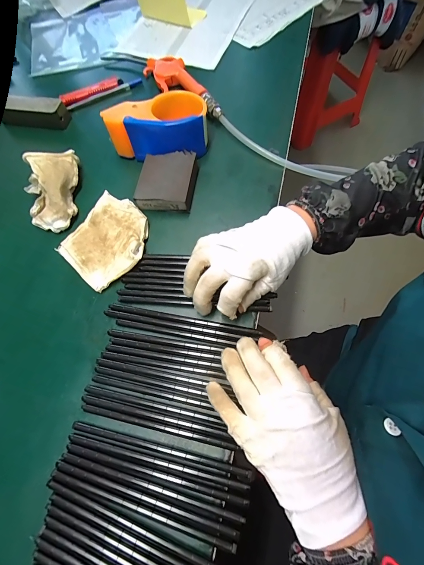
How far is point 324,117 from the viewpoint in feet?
4.312

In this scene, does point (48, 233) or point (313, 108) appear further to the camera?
point (313, 108)

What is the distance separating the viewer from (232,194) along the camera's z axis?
36.5cm

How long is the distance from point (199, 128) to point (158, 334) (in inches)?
10.59

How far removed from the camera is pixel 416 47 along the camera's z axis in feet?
4.837

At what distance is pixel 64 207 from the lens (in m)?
0.346

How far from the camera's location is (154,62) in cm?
46.0

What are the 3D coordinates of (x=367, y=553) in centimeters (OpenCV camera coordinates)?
(10.5, 18.4, 18.3)

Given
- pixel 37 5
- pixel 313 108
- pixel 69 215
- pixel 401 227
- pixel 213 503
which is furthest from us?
pixel 313 108

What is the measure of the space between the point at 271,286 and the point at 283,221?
71 mm

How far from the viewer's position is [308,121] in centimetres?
132.0

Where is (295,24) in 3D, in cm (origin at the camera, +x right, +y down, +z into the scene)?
(15.1, -46.9, 49.0)

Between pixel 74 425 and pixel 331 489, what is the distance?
9.14 inches

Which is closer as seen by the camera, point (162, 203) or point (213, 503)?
point (213, 503)

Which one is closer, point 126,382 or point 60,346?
point 126,382

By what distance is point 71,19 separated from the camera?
587mm

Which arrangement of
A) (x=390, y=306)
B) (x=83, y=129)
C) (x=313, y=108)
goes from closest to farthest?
(x=390, y=306), (x=83, y=129), (x=313, y=108)

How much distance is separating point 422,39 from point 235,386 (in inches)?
85.63

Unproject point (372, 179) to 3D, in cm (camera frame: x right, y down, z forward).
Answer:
(16.5, -10.6, 27.7)

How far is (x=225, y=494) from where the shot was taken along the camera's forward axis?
232 millimetres

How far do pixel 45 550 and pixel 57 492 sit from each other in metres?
0.040

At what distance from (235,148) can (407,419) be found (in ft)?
1.210

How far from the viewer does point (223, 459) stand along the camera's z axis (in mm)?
246
